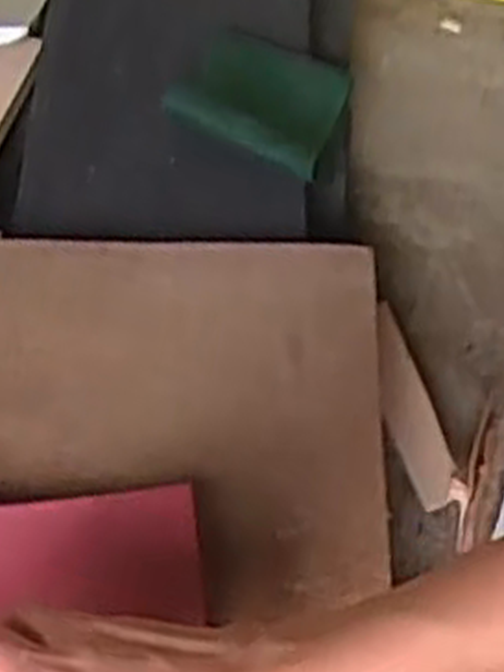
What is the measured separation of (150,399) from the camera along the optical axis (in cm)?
57.8

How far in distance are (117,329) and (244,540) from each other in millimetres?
128

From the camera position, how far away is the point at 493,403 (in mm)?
667

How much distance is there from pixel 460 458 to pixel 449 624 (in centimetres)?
27.3

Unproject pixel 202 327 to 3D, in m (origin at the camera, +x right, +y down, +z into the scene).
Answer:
(-0.024, -0.004, 0.600)

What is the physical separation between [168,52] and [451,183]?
0.190 m

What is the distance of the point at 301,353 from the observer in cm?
59.8

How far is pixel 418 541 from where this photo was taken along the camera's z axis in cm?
62.3

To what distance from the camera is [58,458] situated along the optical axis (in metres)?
0.561

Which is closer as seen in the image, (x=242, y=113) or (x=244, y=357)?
(x=244, y=357)

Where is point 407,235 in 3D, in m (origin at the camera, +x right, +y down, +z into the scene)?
(0.092, -0.059, 0.737)

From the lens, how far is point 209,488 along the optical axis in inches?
21.86

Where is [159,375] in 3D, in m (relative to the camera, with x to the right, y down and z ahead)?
(-0.044, 0.019, 0.585)

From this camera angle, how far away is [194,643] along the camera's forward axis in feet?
1.326

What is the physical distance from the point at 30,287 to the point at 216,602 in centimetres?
19.3

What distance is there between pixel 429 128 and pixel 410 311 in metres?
0.159

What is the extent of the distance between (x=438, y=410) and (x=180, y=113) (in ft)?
0.716

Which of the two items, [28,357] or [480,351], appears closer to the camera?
[28,357]

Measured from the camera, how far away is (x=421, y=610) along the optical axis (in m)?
0.371

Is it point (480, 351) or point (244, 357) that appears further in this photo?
point (480, 351)

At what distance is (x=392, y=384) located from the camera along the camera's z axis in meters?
0.639
